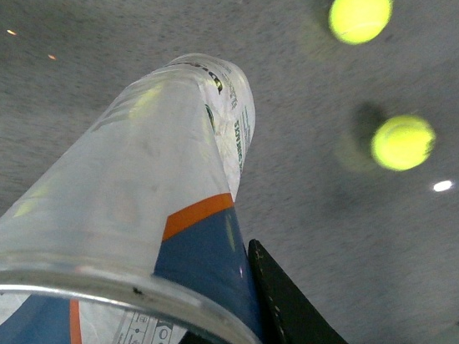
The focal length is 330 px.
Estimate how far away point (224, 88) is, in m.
0.166
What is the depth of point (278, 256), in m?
0.386
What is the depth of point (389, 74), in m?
0.447
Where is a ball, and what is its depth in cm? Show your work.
Pixel: (404, 141)
Edges: (403, 115), (403, 169)
Size in the image = 169 - 115 = 54 px
Actual size ≈ 6.5 cm
Depth = focal length · actual size / size in the image = 330 · 6.5 / 54 = 39.7 cm
